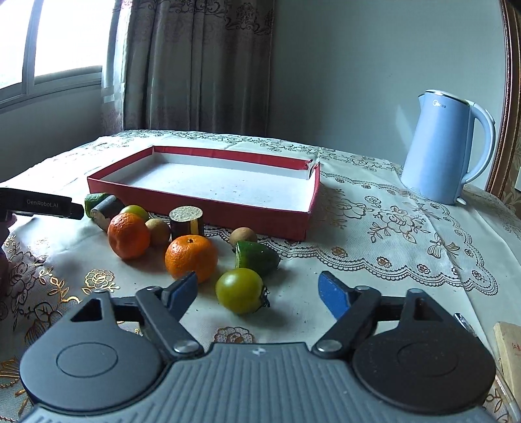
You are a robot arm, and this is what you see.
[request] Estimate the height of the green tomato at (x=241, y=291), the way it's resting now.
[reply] 1.3 inches
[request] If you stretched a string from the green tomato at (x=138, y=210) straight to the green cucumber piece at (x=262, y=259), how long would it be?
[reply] 5.6 inches
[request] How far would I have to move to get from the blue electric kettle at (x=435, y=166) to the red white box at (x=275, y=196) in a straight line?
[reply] 13.6 inches
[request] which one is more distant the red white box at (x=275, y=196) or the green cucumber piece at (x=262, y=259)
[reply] the red white box
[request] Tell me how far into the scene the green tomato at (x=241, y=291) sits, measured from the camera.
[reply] 6.2 inches
